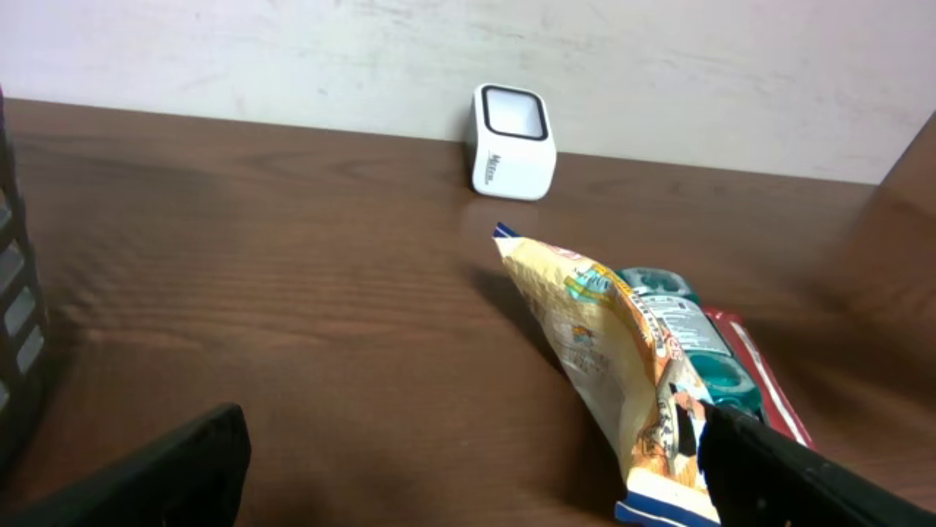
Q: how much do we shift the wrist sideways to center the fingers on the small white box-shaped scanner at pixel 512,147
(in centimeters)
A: It comes to 4.2 centimeters to the right.
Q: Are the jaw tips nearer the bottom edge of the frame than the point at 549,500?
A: No.
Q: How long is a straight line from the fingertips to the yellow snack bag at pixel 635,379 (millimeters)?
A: The fingertips are 165 millimeters from the yellow snack bag at pixel 635,379.
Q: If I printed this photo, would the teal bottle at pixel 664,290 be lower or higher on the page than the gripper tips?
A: In the photo, the teal bottle at pixel 664,290 appears higher than the gripper tips.
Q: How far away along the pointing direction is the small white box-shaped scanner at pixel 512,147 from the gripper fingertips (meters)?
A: 0.428 meters ahead.
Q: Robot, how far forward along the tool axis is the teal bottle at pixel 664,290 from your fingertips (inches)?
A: That'd be 10.1 inches.
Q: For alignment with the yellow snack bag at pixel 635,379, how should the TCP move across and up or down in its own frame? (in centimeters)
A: In gripper coordinates, pointing the fingers straight at the yellow snack bag at pixel 635,379 calls for a shift of 8.2 centimeters to the right and 8.3 centimeters down.
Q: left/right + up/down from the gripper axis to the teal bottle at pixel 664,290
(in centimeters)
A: The in-plane displacement from the gripper axis to the teal bottle at pixel 664,290 amounts to 15.3 centimeters to the right and 11.1 centimeters down.
